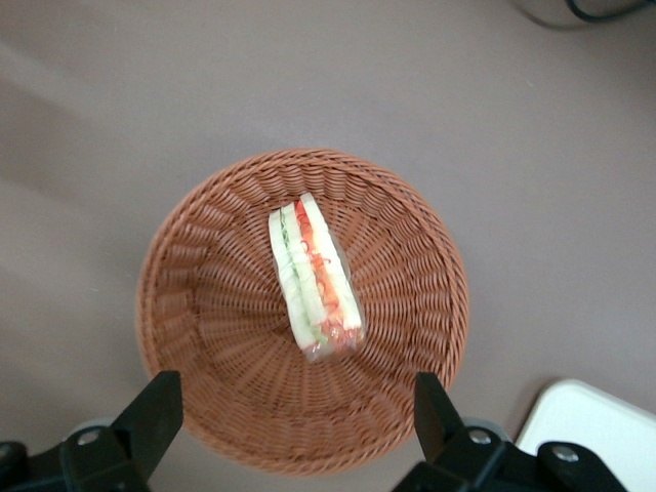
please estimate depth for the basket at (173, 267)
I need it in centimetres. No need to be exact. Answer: roughly 36 centimetres
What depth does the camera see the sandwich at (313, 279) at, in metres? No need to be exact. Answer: roughly 0.29 metres
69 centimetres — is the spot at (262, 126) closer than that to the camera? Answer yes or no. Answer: yes
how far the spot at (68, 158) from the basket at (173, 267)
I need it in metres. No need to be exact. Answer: roughly 0.16 metres
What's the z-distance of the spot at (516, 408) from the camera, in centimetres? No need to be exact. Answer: roughly 42 centimetres
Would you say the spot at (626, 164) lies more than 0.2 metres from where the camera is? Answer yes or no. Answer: yes
